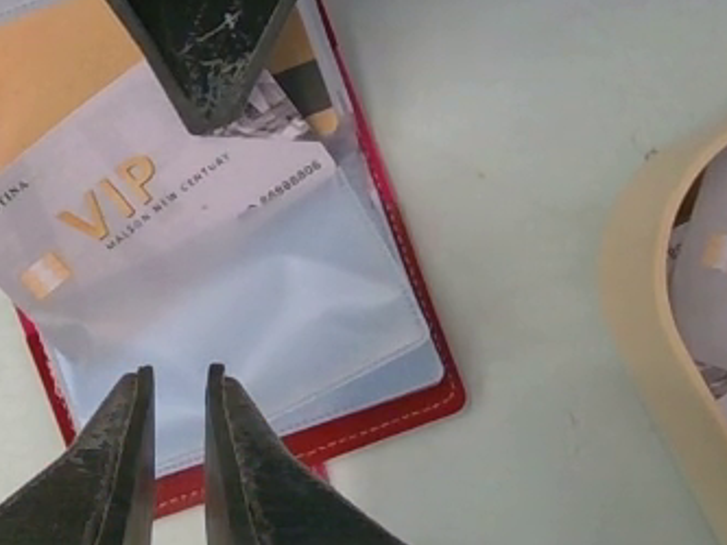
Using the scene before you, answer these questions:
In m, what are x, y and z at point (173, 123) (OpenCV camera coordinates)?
(-0.046, -0.036, 0.225)

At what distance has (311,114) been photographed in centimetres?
23.8

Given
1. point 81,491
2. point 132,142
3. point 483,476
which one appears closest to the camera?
point 81,491

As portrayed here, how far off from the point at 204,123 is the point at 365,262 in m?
0.054

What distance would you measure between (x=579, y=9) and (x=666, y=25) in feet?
0.079

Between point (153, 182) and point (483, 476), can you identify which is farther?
point (483, 476)

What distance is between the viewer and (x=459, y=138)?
0.855 ft

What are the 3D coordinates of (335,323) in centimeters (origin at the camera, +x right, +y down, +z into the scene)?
(-0.8, 1.3, 24.3)

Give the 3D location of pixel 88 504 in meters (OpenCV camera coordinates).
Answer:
(-0.027, 0.023, 0.089)

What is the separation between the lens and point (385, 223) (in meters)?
0.255

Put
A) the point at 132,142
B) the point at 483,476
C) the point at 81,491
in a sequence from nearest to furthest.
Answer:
1. the point at 81,491
2. the point at 132,142
3. the point at 483,476

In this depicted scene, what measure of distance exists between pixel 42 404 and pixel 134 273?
45 millimetres

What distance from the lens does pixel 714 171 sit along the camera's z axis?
24.4cm

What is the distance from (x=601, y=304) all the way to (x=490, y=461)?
51mm

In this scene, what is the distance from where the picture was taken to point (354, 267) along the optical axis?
23.7 cm

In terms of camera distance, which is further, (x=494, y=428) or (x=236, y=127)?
(x=494, y=428)

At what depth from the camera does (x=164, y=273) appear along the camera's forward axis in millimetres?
236

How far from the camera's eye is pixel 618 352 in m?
0.268

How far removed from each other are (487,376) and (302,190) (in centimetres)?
7.2

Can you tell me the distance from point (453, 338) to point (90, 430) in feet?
0.519

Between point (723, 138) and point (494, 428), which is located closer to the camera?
point (723, 138)

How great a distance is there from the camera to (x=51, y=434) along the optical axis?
24.1 centimetres

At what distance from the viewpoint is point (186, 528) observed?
0.250 metres
